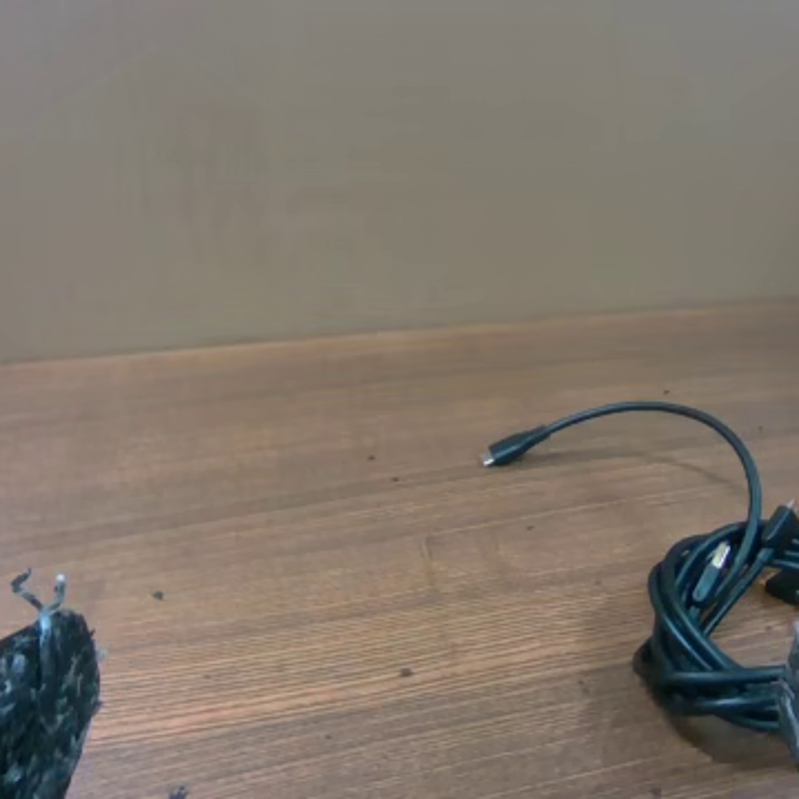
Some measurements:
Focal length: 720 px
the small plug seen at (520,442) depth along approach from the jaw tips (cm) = 32.3
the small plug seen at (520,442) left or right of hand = right
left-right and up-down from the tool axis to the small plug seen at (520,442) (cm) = 4.4 to the right / 15.0 down
